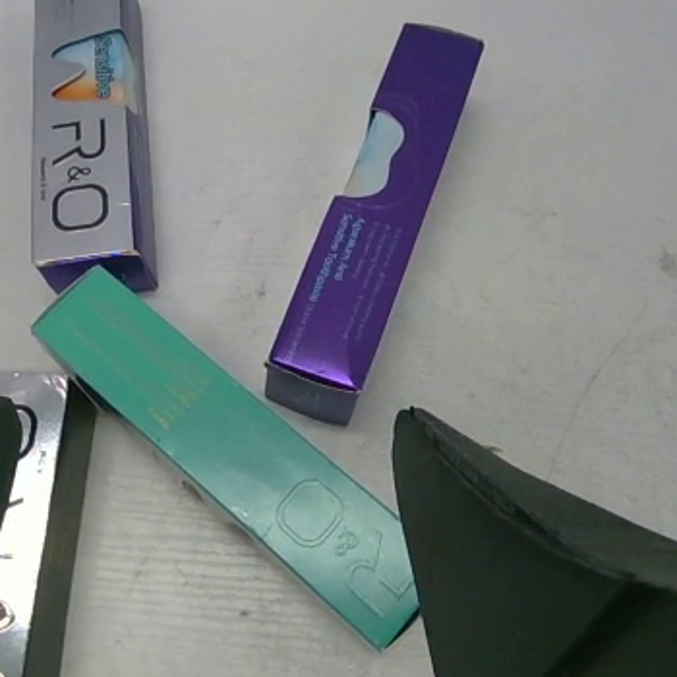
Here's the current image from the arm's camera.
1. How far does the TCP still need to travel forward to reach the level of the teal carton at x=238, y=451, in inches?
2.6 inches
2. Lateral shift needed to align the end effector with the purple carton at x=341, y=302, in inches?
Right by 1.9 inches
3. How far does the hand need to go straight ahead to be even with the purple carton at x=341, y=302, in inches?
4.9 inches
4. Sideways move to line up with the teal carton at x=238, y=451, please. Use inches.
Right by 0.3 inches
